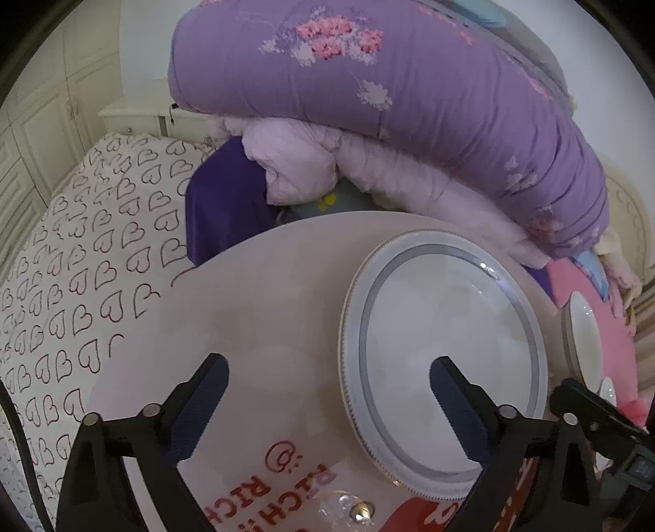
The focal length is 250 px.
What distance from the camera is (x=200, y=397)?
0.074m

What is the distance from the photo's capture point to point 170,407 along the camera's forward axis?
6.2 cm

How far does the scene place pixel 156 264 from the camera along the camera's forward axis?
0.531 m

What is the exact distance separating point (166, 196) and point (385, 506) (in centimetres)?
81.4

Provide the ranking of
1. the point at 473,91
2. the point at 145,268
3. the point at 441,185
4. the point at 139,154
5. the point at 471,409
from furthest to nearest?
the point at 139,154 → the point at 145,268 → the point at 441,185 → the point at 473,91 → the point at 471,409

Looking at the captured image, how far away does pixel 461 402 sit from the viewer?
0.247 ft

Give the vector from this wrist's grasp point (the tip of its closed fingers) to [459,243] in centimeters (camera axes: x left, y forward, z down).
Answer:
(-10.0, 5.1, -6.5)

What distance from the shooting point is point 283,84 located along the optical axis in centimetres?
20.1

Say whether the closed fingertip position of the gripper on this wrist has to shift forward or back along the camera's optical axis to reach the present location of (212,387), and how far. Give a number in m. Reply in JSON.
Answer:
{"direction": "back", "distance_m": 0.046}

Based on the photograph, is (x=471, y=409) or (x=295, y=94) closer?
(x=471, y=409)

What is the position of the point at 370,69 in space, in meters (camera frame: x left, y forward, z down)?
(-0.039, 0.179, -0.195)

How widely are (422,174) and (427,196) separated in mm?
39

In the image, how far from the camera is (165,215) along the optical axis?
600mm

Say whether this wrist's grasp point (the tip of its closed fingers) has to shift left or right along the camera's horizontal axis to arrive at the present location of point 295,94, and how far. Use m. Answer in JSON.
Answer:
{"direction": "left", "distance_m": 0.031}

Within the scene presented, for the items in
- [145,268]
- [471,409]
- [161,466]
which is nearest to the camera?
[161,466]

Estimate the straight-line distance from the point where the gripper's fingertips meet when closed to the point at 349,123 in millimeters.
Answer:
227

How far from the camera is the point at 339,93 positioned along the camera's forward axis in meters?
0.203

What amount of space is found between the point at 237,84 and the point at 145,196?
0.607m

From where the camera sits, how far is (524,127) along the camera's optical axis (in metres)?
0.185

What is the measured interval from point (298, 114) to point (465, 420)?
0.288 meters

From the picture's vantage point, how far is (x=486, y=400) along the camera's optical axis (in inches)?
2.73

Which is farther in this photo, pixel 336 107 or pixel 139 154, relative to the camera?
pixel 139 154

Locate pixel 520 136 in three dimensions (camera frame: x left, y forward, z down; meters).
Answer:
(-0.207, 0.193, -0.159)

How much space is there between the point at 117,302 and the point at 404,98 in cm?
65.5

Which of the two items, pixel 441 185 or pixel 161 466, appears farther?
pixel 441 185

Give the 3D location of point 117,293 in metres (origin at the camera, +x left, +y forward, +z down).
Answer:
(0.492, 0.472, 0.023)

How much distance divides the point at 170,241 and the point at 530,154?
72.0cm
